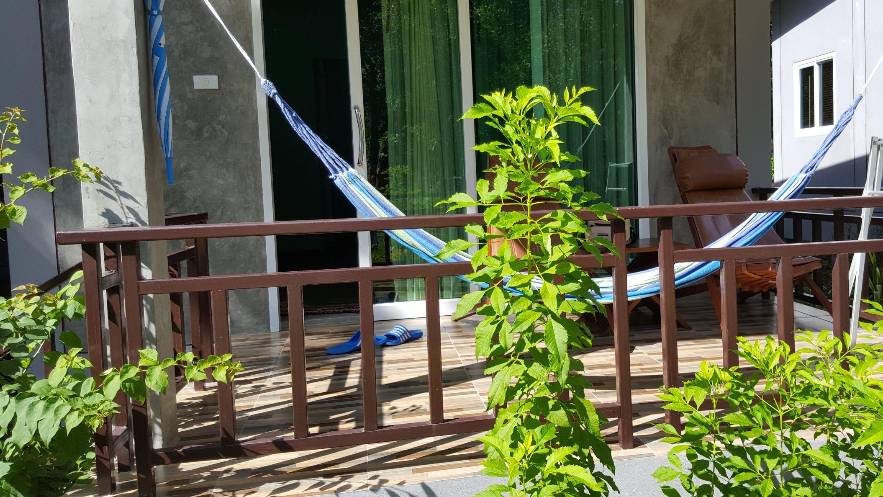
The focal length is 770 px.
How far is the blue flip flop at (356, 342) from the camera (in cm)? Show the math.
Opposite edges: (326, 350), (385, 336)
True span ≈ 32.5 cm
Apparent span = √((385 - 326)² + (350 - 336)²) = 61 px
Depth = focal length · true span / apparent span = 770 · 32.5 / 61 = 410.2 cm
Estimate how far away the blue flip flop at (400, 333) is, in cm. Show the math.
Opposite edges: (383, 344), (422, 331)
True span ≈ 22.9 cm
Apparent span = √((422 - 383)² + (344 - 331)²) = 41 px
Depth = focal length · true span / apparent span = 770 · 22.9 / 41 = 430.1 cm
